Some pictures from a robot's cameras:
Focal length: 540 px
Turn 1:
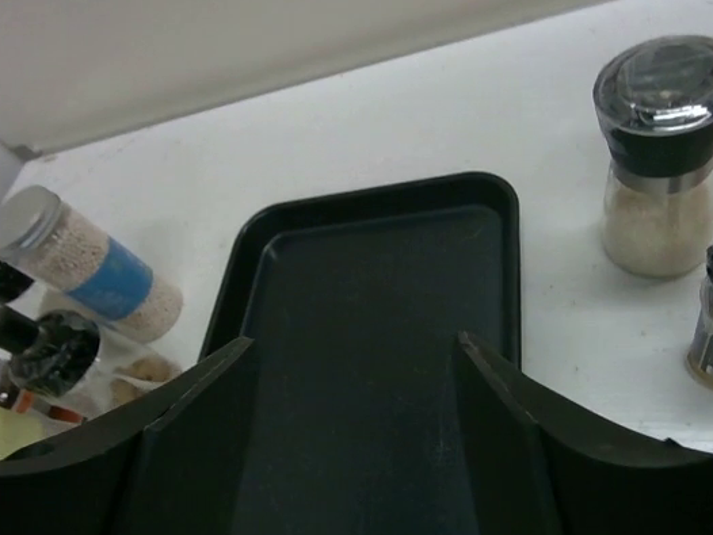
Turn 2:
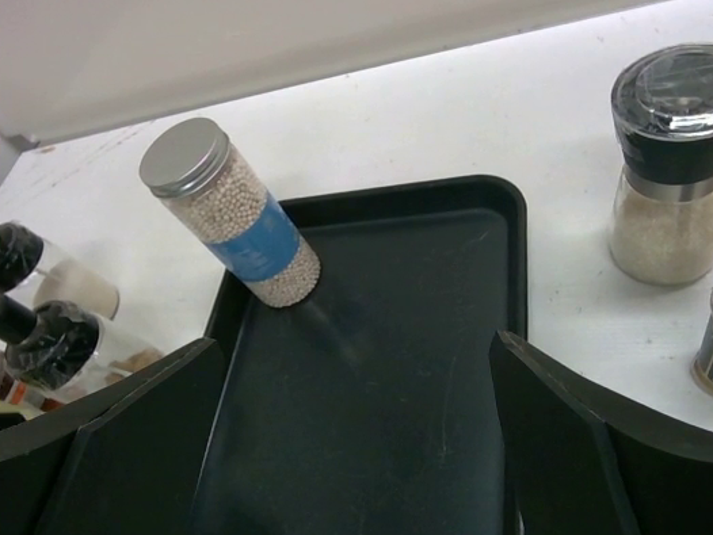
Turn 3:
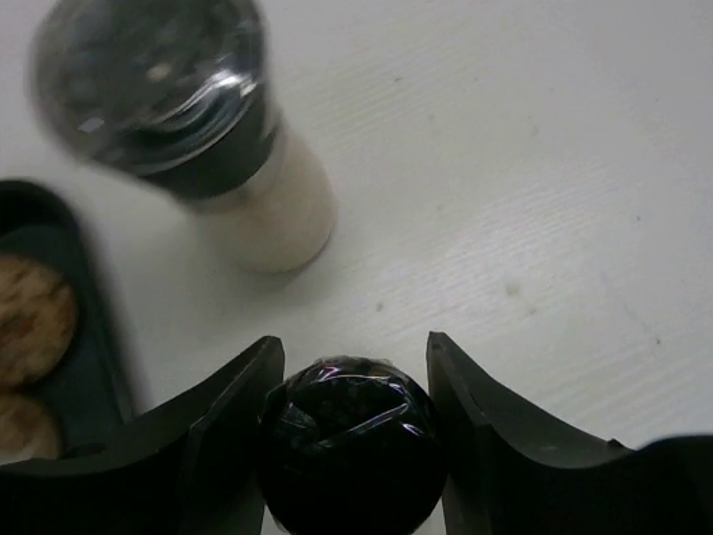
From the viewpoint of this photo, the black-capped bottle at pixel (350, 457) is 106 millimeters away.
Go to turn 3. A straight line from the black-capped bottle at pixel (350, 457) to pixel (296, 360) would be 144 millimeters long.
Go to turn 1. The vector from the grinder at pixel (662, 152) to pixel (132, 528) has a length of 254 millimeters.
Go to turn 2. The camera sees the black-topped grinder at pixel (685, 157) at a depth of 236 millimeters.
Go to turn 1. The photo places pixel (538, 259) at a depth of 364 millimeters.
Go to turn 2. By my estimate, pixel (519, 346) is 127 millimeters from the camera.
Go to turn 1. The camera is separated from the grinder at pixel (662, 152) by 238 millimeters.
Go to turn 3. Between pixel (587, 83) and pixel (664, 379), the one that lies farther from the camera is pixel (587, 83).
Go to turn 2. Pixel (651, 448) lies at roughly 67 millimeters from the camera.
